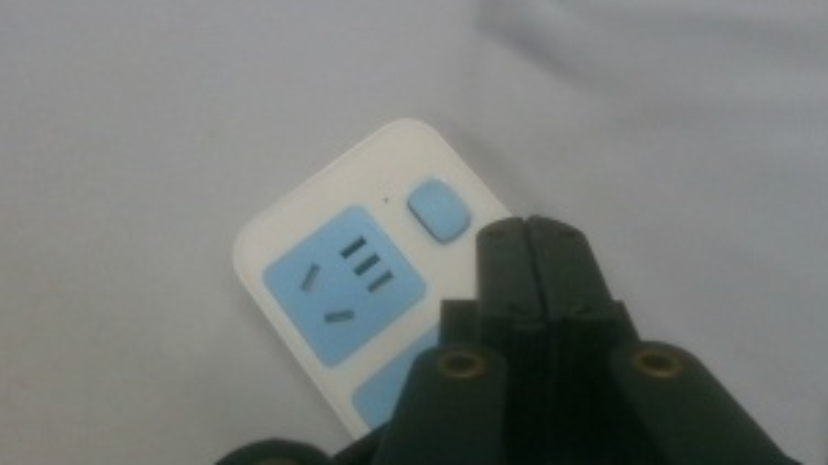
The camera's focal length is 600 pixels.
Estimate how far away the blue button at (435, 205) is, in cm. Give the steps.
Physical size ≈ 1.8 cm
Endpoints: (418, 185), (460, 233)
Size in pixels = √((460 - 418)² + (233 - 185)²) = 64 px
Distance = focal length × physical size / size in pixels = 600 × 1.8 / 64 = 16.9 cm
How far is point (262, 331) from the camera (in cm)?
19.0
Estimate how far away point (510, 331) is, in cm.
8.2
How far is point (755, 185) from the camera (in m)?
0.20
